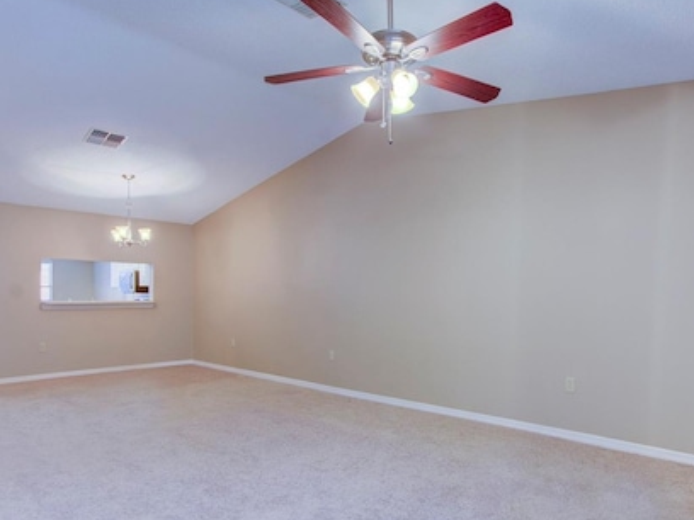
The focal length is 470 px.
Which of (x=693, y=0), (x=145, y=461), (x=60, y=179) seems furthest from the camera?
(x=60, y=179)

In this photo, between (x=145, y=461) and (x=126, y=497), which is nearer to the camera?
(x=126, y=497)

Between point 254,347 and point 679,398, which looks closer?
point 679,398

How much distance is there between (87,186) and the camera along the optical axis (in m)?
6.23

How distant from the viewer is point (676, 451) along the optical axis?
3379mm

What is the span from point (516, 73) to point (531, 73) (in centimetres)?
12

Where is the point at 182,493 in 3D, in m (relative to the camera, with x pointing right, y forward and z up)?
(-1.04, 3.03, -1.50)

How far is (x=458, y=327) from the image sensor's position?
4.63m

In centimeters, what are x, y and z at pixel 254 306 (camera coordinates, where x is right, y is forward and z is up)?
(-132, 688, -69)

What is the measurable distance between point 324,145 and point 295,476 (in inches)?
159

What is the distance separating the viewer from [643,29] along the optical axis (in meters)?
2.82

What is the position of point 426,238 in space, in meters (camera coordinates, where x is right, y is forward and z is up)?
(0.86, 4.93, 0.22)

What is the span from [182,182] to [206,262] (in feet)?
5.85

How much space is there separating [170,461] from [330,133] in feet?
12.8

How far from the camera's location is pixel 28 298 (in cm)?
665

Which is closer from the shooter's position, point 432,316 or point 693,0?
point 693,0

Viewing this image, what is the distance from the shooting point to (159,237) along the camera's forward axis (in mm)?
7789

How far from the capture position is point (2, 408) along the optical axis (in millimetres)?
5134

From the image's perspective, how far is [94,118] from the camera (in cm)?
461

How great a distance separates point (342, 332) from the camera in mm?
5666

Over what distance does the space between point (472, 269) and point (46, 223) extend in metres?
5.88

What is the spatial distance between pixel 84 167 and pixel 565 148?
5.21 m

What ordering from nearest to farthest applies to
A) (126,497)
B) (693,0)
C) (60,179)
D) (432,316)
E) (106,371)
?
(693,0) → (126,497) → (432,316) → (60,179) → (106,371)
